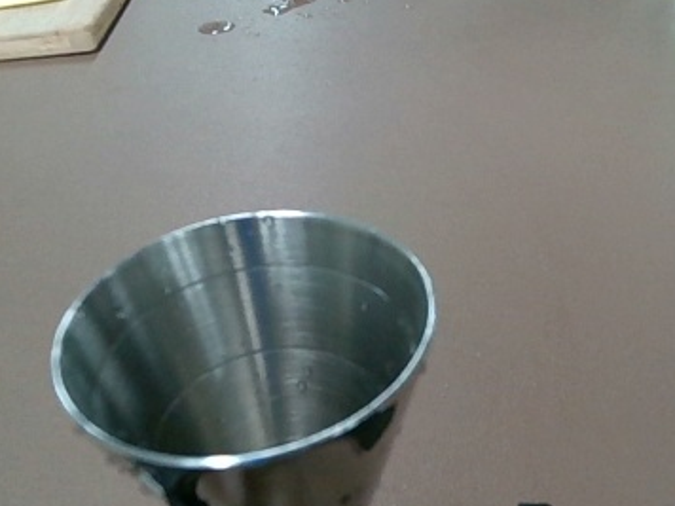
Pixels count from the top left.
measured depth of the jigger @ (x=251, y=362) (mm) = 121
depth to pixel (x=14, y=148) (mm) = 411
farther item, pixel (x=141, y=374) vs pixel (x=588, y=442) = pixel (x=588, y=442)
farther from lens, pixel (x=213, y=414) or pixel (x=270, y=480) = pixel (x=213, y=414)
distance from camera to pixel (x=205, y=44) (mm) = 529
distance camera to pixel (x=236, y=489) (mm) = 84
the jigger @ (x=251, y=362) / pixel (x=205, y=44) distance (mm) = 447
straight-line distance pixel (x=236, y=489) to pixel (x=588, y=442) (mm) = 156
